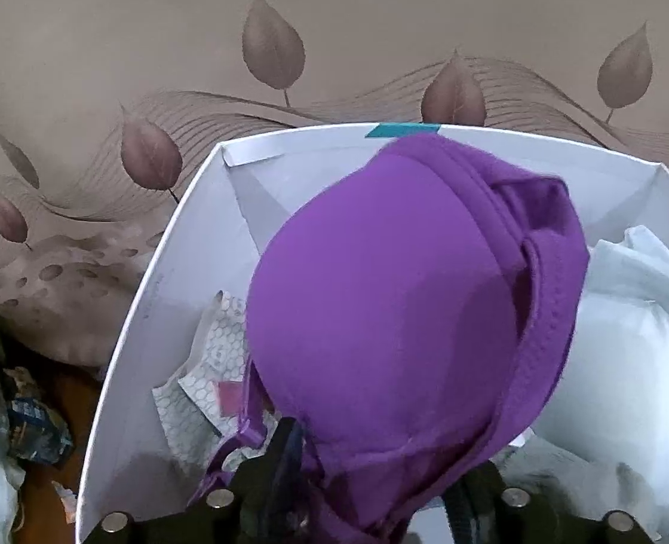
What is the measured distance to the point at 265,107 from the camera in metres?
0.315

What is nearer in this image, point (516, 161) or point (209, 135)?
point (516, 161)

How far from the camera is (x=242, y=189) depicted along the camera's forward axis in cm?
22.9

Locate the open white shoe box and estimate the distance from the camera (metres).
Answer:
[129,358], 0.118 metres

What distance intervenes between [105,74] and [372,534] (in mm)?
375

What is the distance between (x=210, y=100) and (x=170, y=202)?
128 millimetres

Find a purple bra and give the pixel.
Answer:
(399,321)

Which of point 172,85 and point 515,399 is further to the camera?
point 172,85

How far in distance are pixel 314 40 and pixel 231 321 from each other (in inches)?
9.07

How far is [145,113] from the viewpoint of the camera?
0.295m

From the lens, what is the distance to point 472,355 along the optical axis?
0.238 feet

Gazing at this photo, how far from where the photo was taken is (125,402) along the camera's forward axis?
111 millimetres

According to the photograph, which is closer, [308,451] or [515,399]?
[515,399]

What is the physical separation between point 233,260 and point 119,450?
0.464 feet

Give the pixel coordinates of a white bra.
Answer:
(643, 358)

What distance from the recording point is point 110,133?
29.4 centimetres

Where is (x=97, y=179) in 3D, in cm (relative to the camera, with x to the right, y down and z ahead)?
(-24.9, -10.7, 32.2)

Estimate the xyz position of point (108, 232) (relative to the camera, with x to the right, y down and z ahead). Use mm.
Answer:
(-273, -58, 385)

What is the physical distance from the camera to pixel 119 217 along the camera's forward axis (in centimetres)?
37.0

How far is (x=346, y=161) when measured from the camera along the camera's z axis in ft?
0.697
